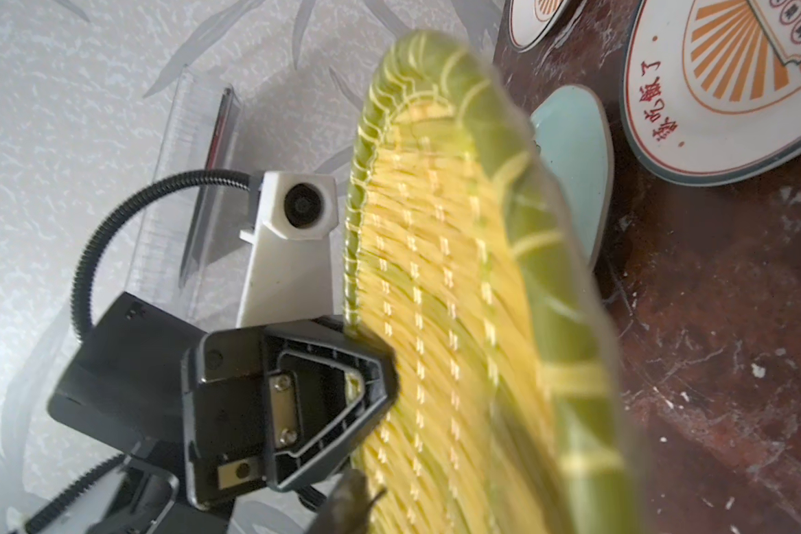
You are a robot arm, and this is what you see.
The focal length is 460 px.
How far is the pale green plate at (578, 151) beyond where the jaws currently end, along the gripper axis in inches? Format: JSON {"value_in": 11.1}
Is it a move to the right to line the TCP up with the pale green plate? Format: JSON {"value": true}
